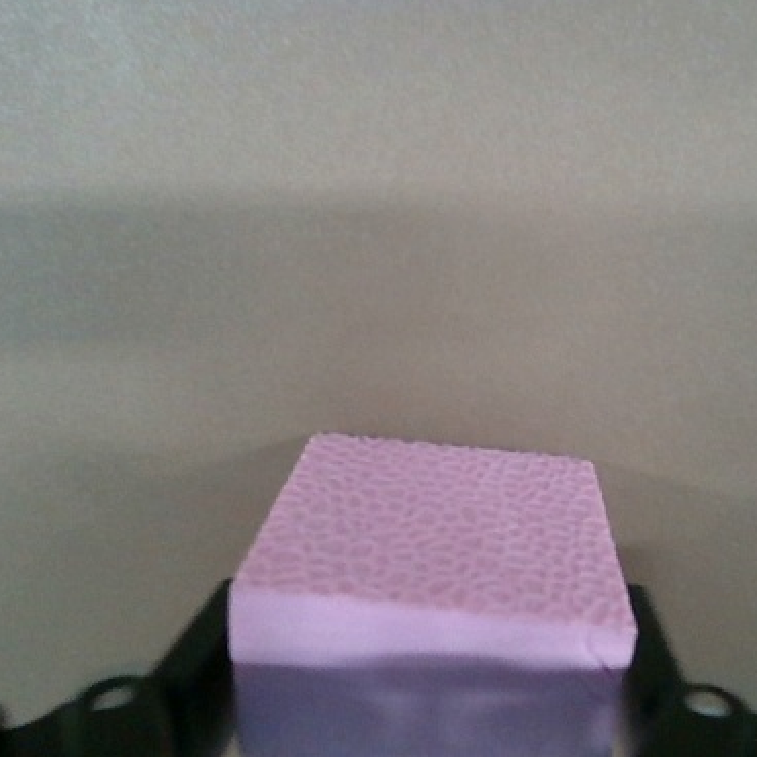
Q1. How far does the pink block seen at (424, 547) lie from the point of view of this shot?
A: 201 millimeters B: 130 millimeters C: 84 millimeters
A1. B: 130 millimeters

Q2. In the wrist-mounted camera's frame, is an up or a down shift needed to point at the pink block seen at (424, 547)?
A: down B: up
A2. B: up

